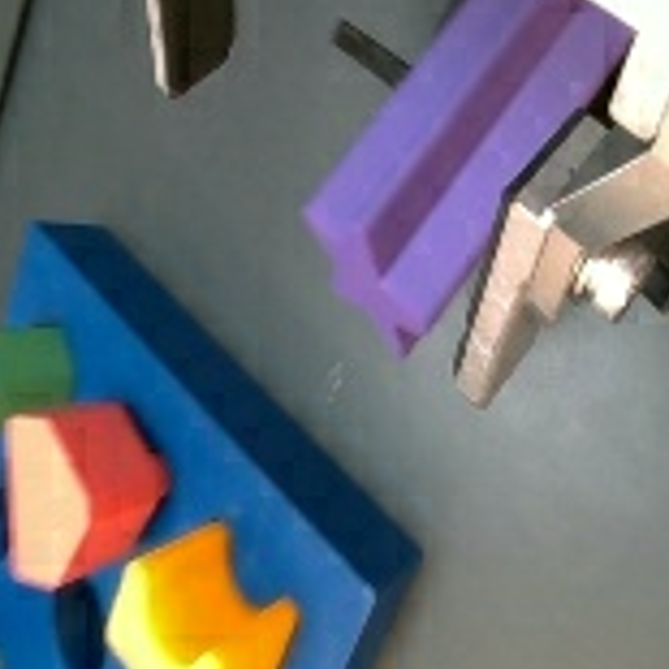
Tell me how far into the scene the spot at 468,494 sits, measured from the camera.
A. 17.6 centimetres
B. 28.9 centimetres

B

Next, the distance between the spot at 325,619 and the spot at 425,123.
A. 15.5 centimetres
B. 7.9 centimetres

A

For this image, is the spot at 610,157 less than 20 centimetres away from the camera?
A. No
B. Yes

B

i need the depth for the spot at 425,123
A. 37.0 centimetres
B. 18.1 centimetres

B

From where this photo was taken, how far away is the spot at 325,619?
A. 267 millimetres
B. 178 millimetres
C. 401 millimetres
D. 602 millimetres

A

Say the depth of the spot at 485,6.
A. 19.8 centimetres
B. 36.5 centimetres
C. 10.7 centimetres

A

